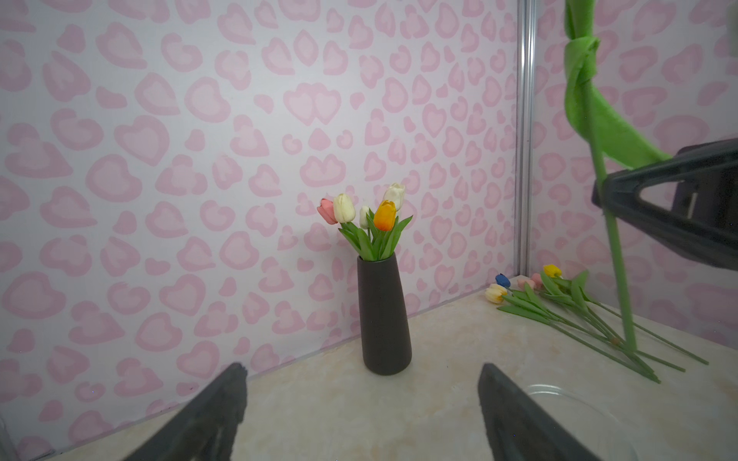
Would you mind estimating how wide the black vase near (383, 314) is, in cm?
8.4 cm
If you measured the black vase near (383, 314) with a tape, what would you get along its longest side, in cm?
20.4 cm
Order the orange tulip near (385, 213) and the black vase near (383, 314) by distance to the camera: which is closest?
the orange tulip
